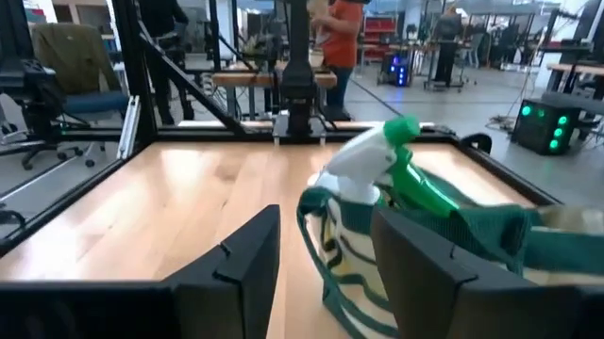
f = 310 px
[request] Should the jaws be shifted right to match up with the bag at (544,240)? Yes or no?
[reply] yes
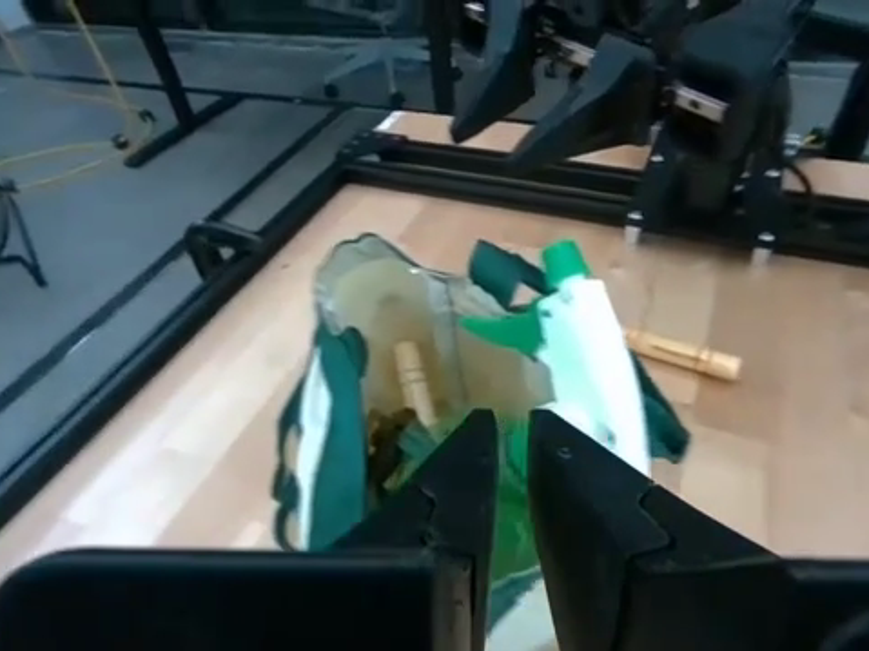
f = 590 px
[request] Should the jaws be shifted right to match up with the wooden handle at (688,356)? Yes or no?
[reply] yes
